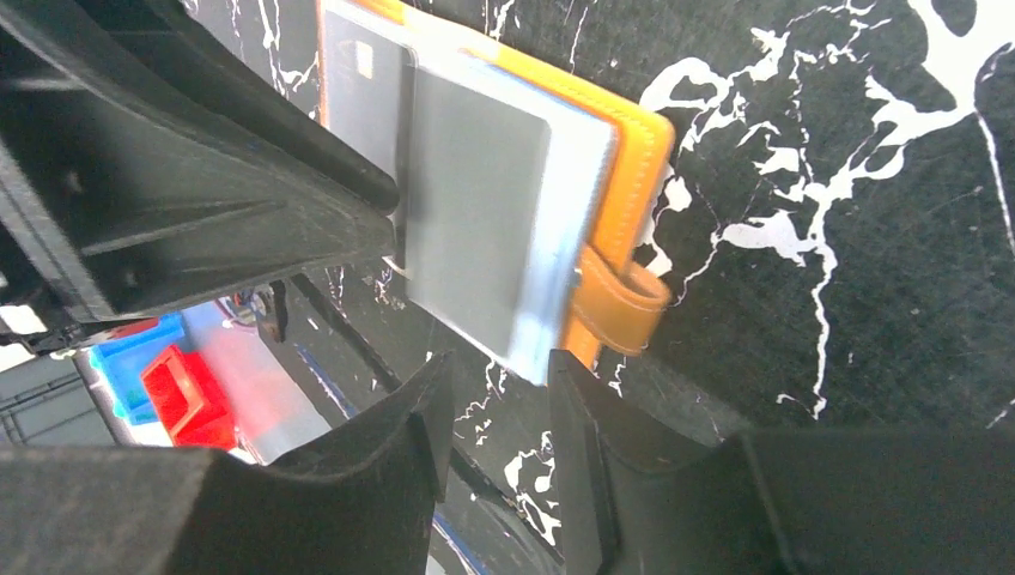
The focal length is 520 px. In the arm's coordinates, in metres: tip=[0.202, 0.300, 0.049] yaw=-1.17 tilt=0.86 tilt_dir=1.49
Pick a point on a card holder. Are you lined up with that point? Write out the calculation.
Card holder: pixel (621, 296)
Spot straight below the gripper: (544, 333)
Error right in the image ≈ 0.025 m
Error up in the image ≈ 0.022 m
Image right, in the arm's axes = (cos(yaw), sin(yaw)) = (cos(-1.17), sin(-1.17)) = (0.390, -0.921)
Image up, in the arm's axes = (-sin(yaw), cos(yaw)) = (0.921, 0.390)
Move = error right · image right + error up · image up = 0.025 · (0.390, -0.921) + 0.022 · (0.921, 0.390) = (0.030, -0.014) m
Goal = tip + move = (0.202, 0.300) + (0.030, -0.014) = (0.232, 0.286) m
Distance to move = √(0.030² + (-0.014)²) = 0.033 m
Lined up (within 0.02 m)? 0.033 ≥ 0.02, so no
